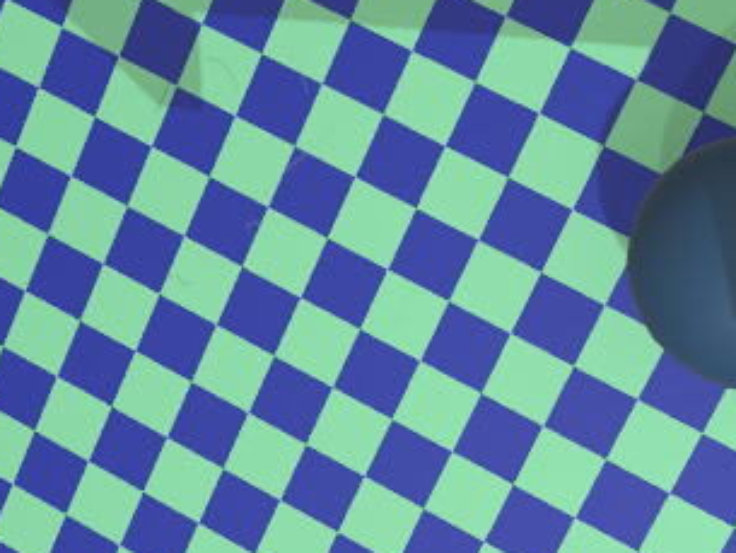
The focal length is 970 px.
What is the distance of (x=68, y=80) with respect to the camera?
0.212 meters

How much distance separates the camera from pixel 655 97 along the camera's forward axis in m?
0.176

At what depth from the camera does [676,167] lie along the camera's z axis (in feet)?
0.503

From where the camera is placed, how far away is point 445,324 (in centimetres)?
19.9

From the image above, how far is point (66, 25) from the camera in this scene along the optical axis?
0.209 meters

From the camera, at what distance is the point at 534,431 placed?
0.648 feet

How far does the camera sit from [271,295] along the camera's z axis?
20.9 centimetres

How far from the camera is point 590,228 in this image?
0.608 feet

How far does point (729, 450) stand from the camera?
0.612 feet
